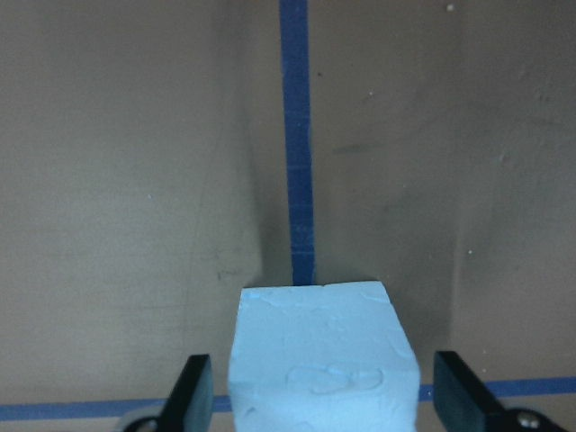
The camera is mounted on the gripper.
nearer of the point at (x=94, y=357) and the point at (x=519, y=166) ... the point at (x=519, y=166)
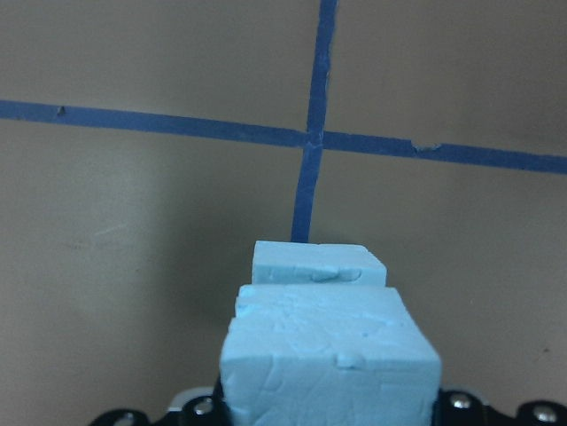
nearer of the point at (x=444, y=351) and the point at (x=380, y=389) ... the point at (x=380, y=389)
